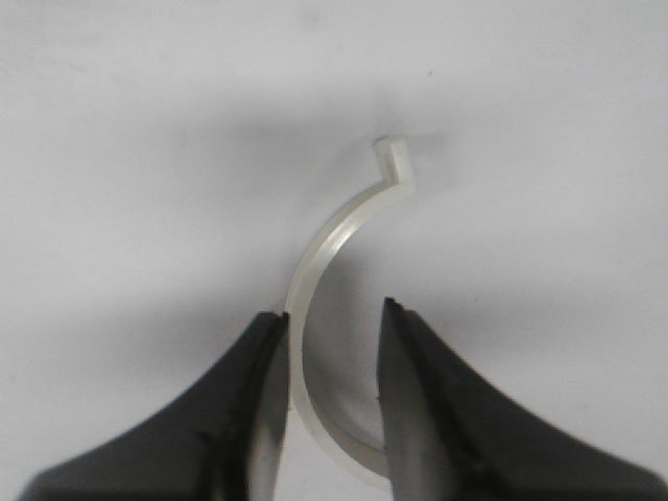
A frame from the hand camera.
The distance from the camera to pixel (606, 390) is 217 millimetres.
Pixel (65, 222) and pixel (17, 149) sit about 28 millimetres from each other.
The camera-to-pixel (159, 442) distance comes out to 68 millimetres.
